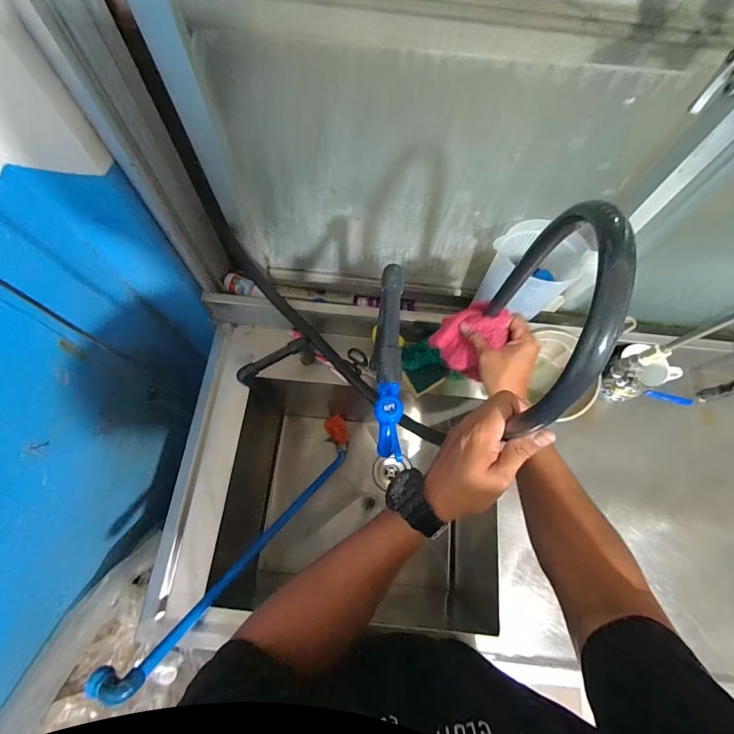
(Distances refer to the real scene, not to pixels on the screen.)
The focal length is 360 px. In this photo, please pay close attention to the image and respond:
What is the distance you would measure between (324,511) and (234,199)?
0.895m

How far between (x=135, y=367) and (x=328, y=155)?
61.1 centimetres

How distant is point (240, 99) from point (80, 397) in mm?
569

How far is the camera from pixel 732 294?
65.5cm

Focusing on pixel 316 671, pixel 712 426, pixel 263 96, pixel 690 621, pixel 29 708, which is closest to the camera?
pixel 316 671

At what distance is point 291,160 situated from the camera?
580 mm

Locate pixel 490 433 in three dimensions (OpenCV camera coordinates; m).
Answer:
(0.117, 0.063, 0.343)

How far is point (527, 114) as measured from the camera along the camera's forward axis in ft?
1.540

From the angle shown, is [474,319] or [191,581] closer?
[474,319]

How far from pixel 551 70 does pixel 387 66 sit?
19.1 cm

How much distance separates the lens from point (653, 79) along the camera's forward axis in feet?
1.361

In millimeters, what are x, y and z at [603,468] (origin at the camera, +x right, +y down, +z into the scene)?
(489, 210, 746)

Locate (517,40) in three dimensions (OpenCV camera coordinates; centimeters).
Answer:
(22.4, -48.7, 54.0)

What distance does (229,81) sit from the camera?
472mm

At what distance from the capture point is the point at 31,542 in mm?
596

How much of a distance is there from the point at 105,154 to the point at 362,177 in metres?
0.354

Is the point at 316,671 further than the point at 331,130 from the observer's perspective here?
No

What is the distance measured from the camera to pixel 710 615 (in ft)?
2.145

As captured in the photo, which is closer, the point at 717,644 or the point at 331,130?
the point at 331,130

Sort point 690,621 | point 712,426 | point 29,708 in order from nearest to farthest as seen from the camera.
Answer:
point 29,708
point 690,621
point 712,426

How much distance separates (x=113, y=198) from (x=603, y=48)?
32.77 inches

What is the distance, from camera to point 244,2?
528mm

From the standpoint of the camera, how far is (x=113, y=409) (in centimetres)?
75.0
